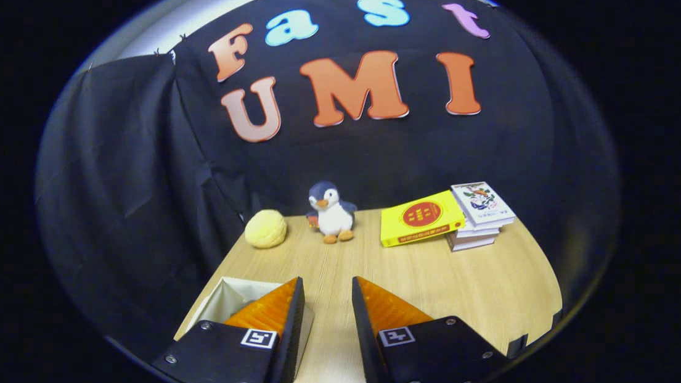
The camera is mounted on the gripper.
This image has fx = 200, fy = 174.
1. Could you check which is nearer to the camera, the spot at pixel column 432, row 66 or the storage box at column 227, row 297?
The storage box at column 227, row 297.
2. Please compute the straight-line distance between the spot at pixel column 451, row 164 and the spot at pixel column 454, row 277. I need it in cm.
Approx. 49.0 centimeters.
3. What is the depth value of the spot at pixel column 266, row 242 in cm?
Approx. 67.1 centimeters.
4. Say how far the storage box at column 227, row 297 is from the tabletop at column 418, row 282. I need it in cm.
Approx. 48.2 centimeters.
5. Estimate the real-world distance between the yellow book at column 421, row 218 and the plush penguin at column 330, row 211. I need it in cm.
Approx. 29.6 centimeters.
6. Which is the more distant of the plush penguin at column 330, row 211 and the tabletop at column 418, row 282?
The plush penguin.
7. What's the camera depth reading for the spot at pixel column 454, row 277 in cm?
Approx. 42.7 centimeters.
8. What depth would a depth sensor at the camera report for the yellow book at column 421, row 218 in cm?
Approx. 58.9 centimeters.
